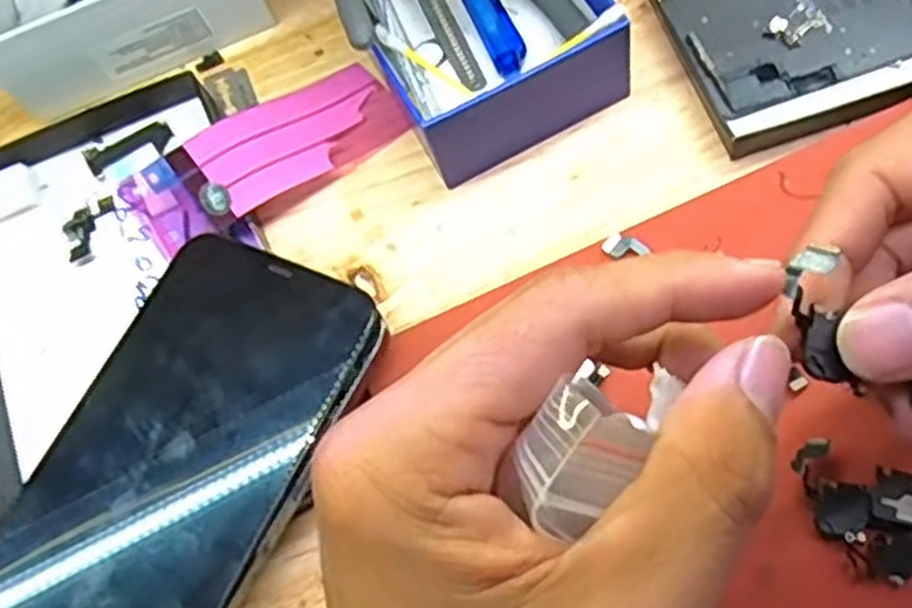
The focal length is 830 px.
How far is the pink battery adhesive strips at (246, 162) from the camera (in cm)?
31.3
